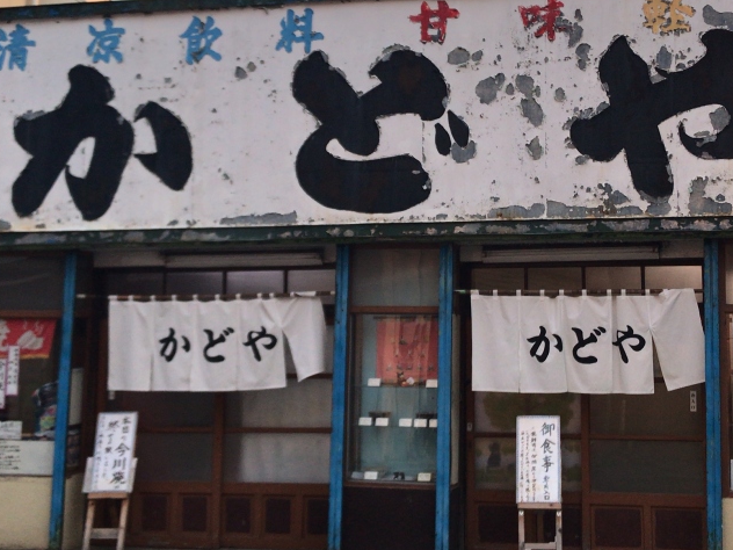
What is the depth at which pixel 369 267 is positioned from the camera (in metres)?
11.6

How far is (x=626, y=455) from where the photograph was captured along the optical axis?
11123 mm

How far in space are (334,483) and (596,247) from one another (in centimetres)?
374

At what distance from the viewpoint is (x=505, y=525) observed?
11455 millimetres

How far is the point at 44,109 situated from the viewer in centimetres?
1236

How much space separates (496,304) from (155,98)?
178 inches

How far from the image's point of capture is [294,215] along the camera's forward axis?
37.5 ft

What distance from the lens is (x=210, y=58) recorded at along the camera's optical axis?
1185 cm

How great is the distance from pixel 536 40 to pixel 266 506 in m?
5.97

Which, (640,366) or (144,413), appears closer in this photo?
(640,366)

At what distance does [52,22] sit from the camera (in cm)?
1242

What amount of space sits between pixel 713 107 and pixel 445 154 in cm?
275

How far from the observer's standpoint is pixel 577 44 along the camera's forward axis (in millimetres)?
10690

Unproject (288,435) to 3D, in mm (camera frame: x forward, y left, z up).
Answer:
(12125, 873, -1807)

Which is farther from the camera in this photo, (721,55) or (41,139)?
(41,139)

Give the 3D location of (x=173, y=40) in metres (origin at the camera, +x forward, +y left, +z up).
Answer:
(11.99, 2.18, 2.67)

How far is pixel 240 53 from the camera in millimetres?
11743

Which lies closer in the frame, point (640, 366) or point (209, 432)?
point (640, 366)

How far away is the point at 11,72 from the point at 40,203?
163 centimetres

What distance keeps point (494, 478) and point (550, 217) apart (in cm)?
298

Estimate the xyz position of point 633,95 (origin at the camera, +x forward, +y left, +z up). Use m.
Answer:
(10.47, -2.71, 1.82)
